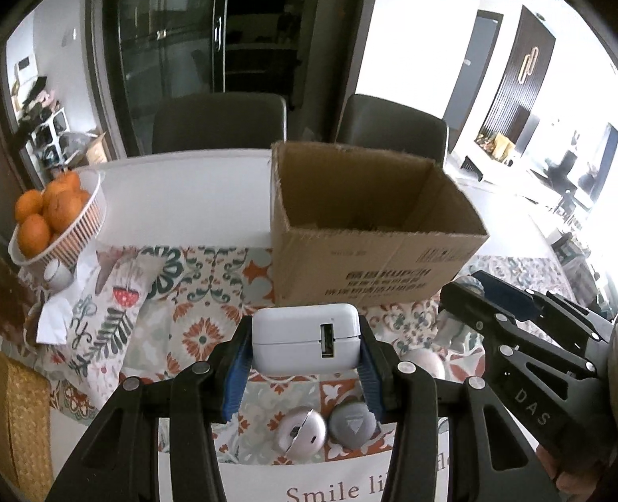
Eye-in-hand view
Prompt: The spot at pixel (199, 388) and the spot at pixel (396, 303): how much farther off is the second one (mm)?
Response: 267

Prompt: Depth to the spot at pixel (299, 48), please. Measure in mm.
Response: 1082

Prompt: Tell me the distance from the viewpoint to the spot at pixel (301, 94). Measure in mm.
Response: 1326

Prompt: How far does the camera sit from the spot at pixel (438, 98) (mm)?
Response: 1123

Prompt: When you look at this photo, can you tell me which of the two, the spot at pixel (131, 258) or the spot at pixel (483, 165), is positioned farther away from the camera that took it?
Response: spot at pixel (483, 165)

